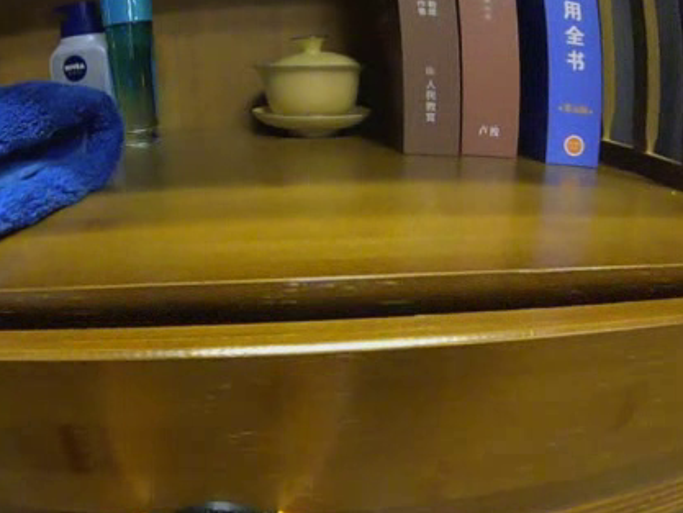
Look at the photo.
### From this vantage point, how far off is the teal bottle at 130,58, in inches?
Around 13.4 inches.

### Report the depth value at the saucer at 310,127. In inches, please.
Around 14.4 inches.

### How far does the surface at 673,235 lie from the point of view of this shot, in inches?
Around 7.1 inches.

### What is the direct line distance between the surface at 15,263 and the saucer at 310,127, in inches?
Around 10.2 inches.

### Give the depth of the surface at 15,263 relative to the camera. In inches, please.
Around 5.5 inches.

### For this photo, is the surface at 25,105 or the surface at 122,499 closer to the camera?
The surface at 122,499.

